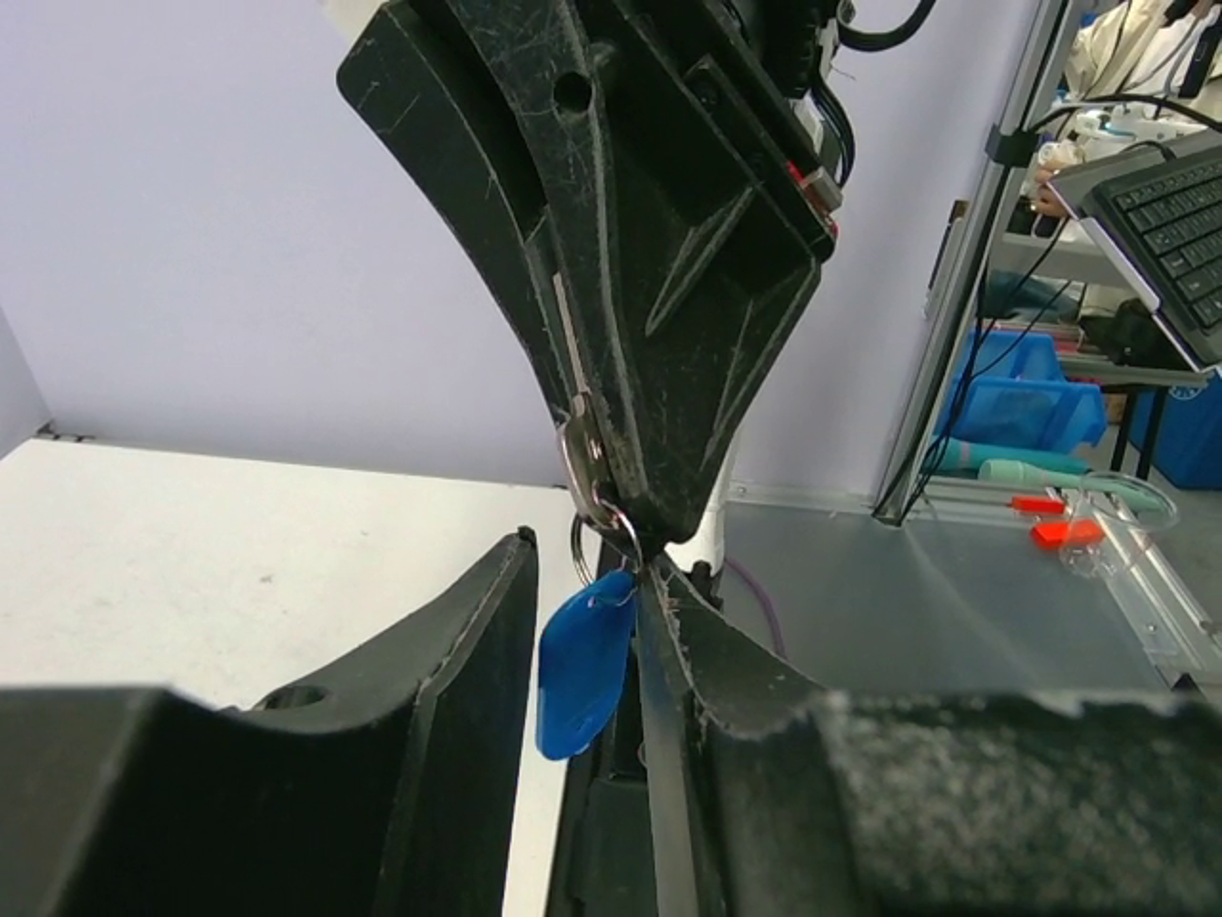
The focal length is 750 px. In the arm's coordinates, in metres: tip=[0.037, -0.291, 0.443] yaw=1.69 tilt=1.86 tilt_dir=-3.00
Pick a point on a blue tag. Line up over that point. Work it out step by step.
Blue tag: pixel (583, 644)
Where the gripper would land: (581, 553)
Error right in the image ≈ 0.001 m
Error up in the image ≈ -0.022 m
Image right, in the arm's axes = (cos(yaw), sin(yaw)) = (cos(1.69), sin(1.69)) = (-0.119, 0.993)
Image up, in the arm's axes = (-sin(yaw), cos(yaw)) = (-0.993, -0.119)
Move = error right × image right + error up × image up = 0.001 × (-0.119, 0.993) + (-0.022) × (-0.993, -0.119) = (0.022, 0.004) m
Target = tip + move = (0.037, -0.291) + (0.022, 0.004) = (0.059, -0.287) m
Length of the move = √(0.022² + 0.004²) = 0.022 m
Lined up to begin with (within 0.02 m)? 0.022 ≥ 0.02, so no
